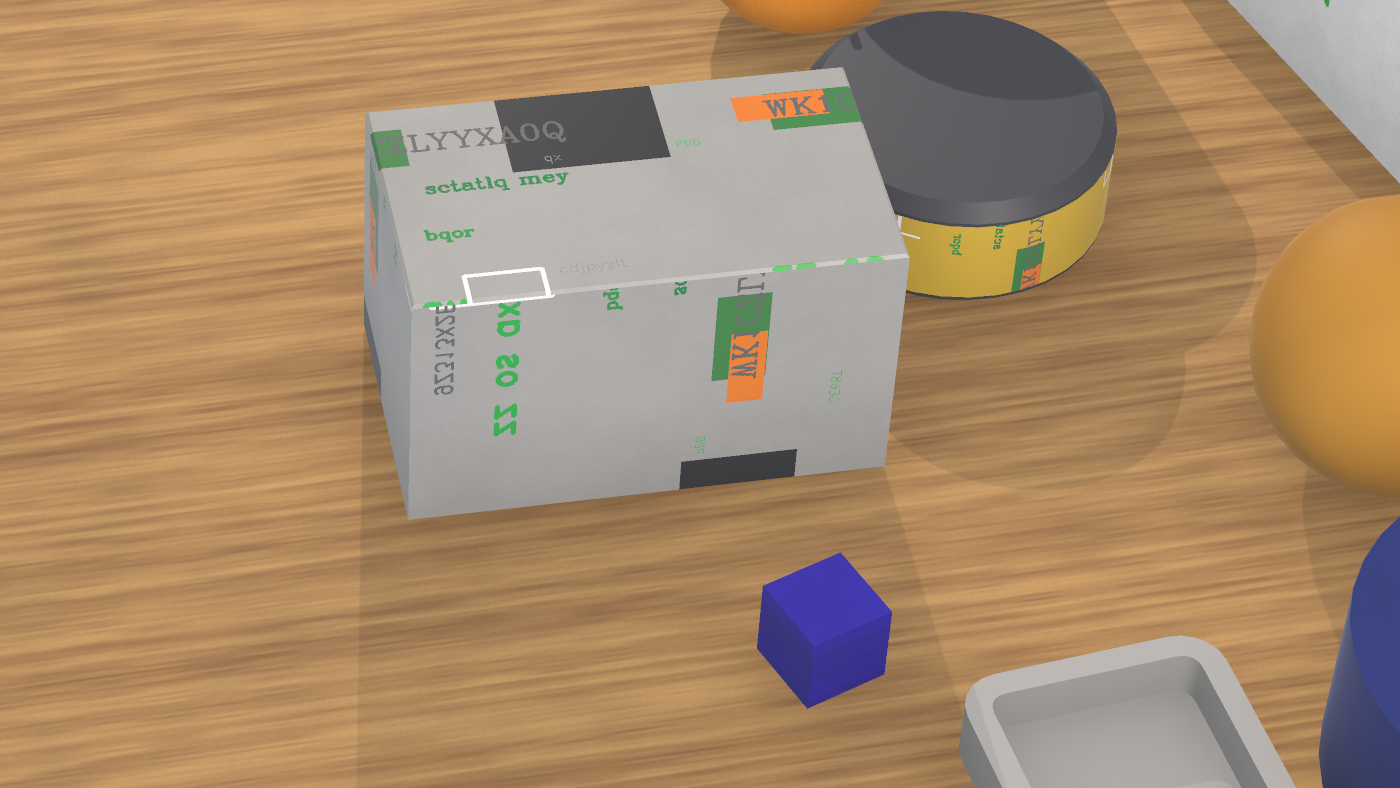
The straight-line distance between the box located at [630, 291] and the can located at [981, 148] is 14.1 cm.
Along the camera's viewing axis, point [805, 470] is 115.6 cm out.
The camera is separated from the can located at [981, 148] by 119.8 cm.
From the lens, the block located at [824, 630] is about 109.0 cm away.
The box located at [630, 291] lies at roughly 109.8 cm from the camera.
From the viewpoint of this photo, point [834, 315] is 111.9 cm away.
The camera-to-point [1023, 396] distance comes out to 118.3 cm.
